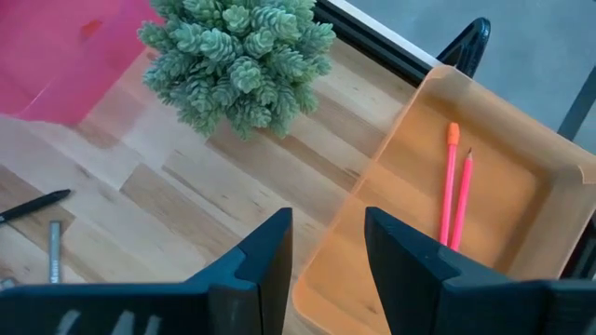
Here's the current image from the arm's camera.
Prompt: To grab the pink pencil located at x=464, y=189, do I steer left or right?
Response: Right.

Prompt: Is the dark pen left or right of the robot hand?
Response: Left.

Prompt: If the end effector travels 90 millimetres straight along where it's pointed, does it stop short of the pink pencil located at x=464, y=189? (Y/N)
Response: Y.

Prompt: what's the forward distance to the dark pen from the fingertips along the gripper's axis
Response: 177 millimetres.

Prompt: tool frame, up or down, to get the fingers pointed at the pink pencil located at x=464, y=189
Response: Down.

